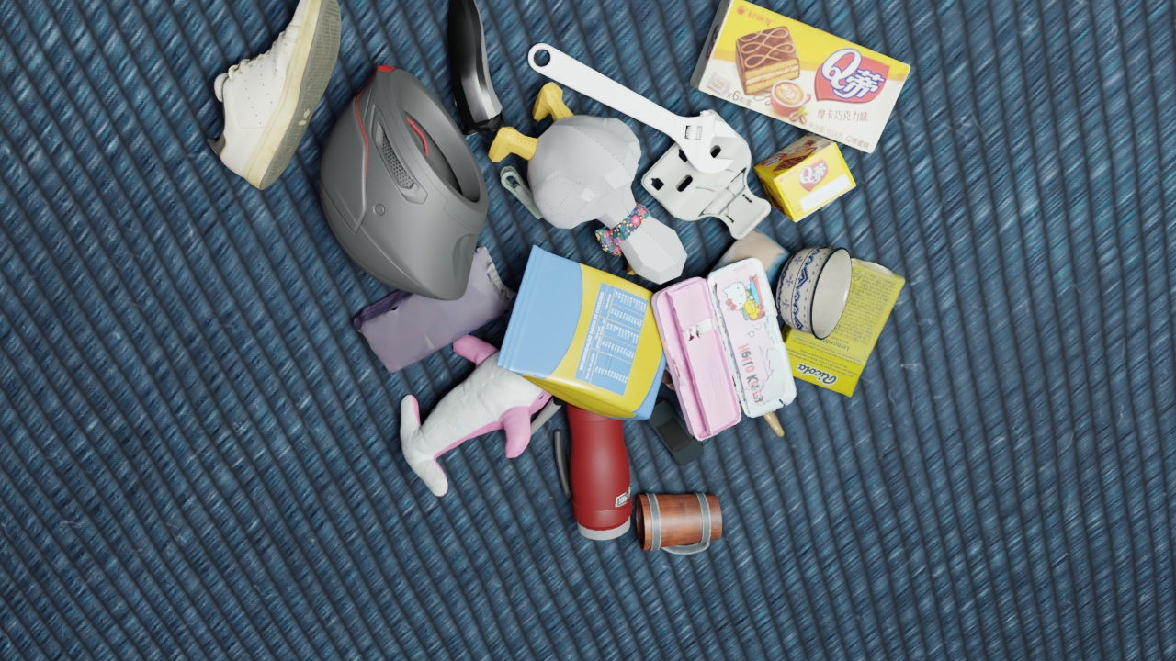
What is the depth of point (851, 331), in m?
1.107
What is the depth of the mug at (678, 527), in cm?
122.1
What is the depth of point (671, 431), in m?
1.165
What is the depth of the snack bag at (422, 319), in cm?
108.4
